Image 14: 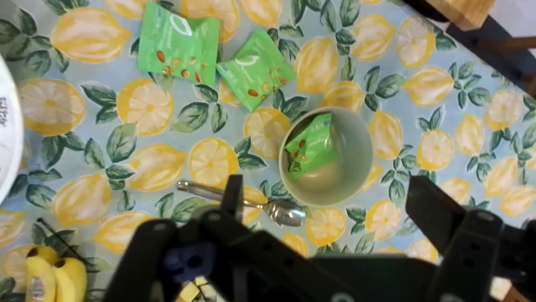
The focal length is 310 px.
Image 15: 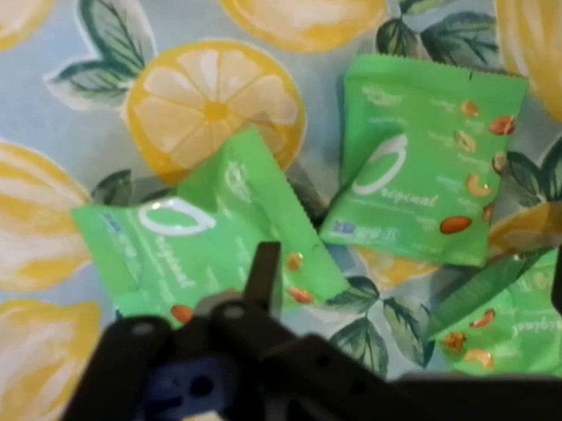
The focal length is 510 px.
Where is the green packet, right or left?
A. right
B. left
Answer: A. right
